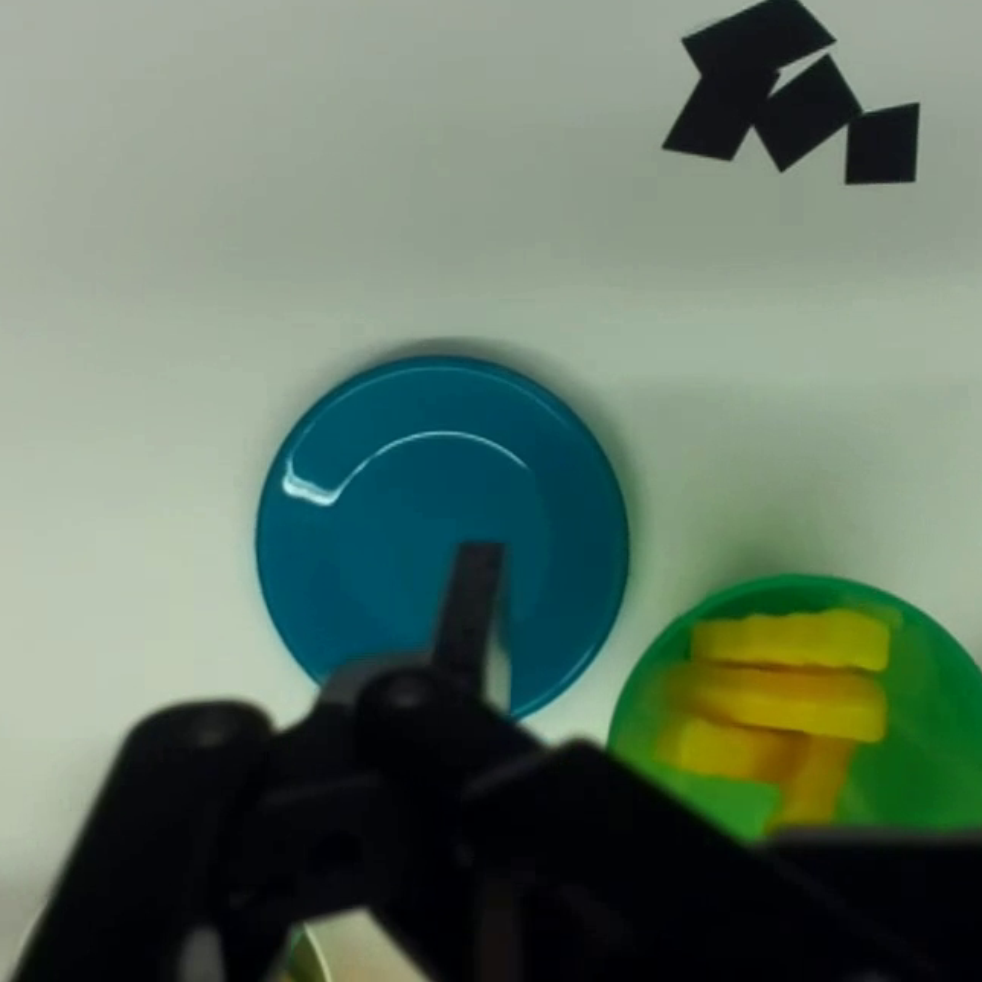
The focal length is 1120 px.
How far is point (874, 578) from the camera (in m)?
0.29
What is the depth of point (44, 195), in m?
0.30
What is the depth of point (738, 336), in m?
0.29
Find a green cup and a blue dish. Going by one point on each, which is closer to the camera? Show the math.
Green cup: pixel (932, 781), depth ≈ 23.2 cm
Blue dish: pixel (438, 458), depth ≈ 29.5 cm
Compare the depths: 23.2 < 29.5
Closer to the camera: green cup
